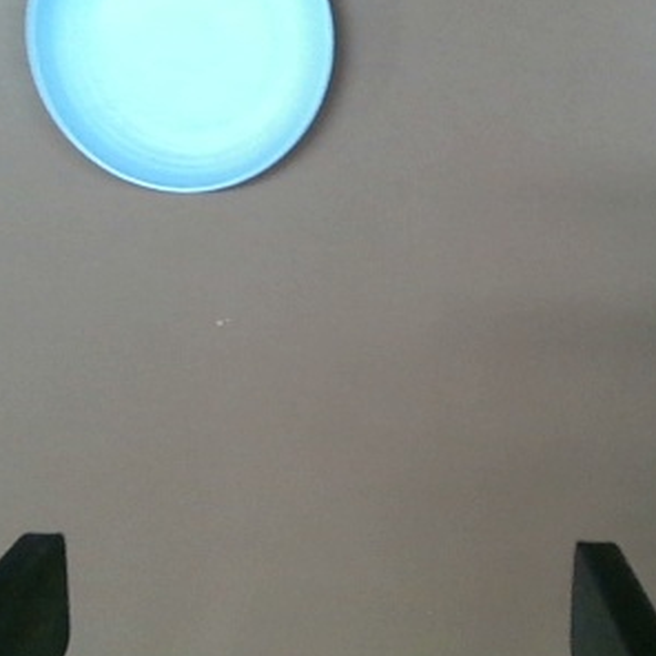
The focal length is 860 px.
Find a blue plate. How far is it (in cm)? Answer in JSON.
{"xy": [178, 1], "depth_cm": 56.2}
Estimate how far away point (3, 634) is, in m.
0.125
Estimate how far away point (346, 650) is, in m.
0.671
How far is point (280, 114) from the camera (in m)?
0.570
